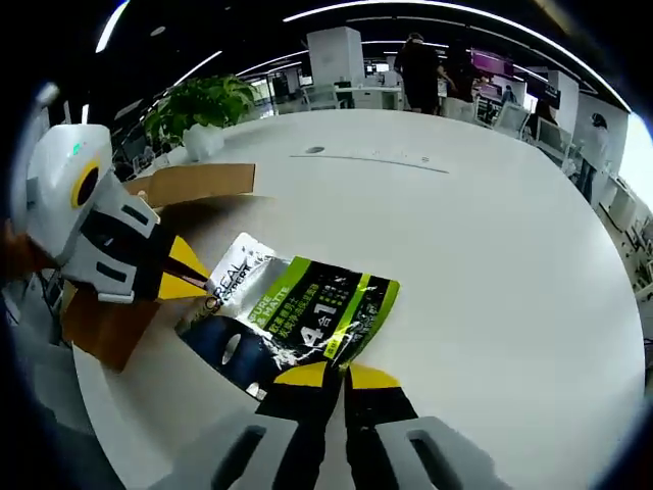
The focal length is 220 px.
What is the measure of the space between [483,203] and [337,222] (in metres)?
0.194

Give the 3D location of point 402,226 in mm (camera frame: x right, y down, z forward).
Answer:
(68, -37, 209)

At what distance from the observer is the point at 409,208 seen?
0.748 feet

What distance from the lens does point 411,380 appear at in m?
0.114

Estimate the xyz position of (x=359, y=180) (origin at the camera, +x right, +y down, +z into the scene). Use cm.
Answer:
(3.3, -11.5, 28.4)

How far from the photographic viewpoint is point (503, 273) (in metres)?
0.154

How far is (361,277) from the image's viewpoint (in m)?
0.170

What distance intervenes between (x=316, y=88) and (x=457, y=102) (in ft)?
6.347

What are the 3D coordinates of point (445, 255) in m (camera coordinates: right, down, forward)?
(0.099, -0.006, 0.177)

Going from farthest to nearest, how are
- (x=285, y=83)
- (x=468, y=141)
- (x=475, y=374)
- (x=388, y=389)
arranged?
1. (x=285, y=83)
2. (x=468, y=141)
3. (x=475, y=374)
4. (x=388, y=389)

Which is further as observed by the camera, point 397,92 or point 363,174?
point 397,92

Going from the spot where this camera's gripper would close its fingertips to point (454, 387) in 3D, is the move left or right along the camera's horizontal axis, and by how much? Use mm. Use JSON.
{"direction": "right", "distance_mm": 64}

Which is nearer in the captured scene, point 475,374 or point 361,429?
point 361,429

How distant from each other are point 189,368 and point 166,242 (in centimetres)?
10.2

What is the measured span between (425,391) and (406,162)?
32.5 cm

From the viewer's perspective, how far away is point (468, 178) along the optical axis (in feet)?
0.896

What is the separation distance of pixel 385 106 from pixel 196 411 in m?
3.274

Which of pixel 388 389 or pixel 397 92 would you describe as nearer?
pixel 388 389

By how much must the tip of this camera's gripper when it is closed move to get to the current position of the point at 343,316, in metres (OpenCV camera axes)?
(-0.006, -0.017, 0.021)

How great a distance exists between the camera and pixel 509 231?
7.41 inches

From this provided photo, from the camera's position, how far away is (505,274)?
153 millimetres

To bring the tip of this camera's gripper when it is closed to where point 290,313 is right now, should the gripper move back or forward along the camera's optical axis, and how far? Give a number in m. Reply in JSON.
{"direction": "forward", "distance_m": 0.027}

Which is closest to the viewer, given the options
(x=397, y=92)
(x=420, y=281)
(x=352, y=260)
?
(x=420, y=281)

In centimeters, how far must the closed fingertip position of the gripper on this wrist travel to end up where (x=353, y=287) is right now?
5.1

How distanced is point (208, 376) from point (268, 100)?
6.200 metres

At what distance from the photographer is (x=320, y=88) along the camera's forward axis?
2.339 metres

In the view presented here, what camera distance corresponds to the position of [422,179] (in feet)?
0.899
